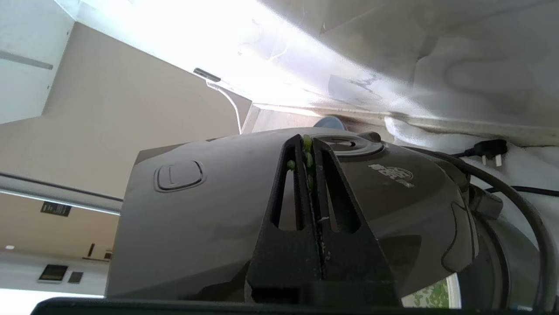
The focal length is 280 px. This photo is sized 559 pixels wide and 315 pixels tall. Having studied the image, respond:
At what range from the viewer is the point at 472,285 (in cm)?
23.6

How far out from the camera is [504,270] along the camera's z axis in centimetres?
22.8

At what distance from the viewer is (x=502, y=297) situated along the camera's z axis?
0.224 metres

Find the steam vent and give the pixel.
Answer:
[350, 144]

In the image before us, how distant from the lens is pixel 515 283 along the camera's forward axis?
22.4 cm

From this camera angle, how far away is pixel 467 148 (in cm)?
34.3

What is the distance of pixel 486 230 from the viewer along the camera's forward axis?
0.787ft

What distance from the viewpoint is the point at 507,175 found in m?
0.302

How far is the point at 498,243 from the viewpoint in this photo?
234 millimetres
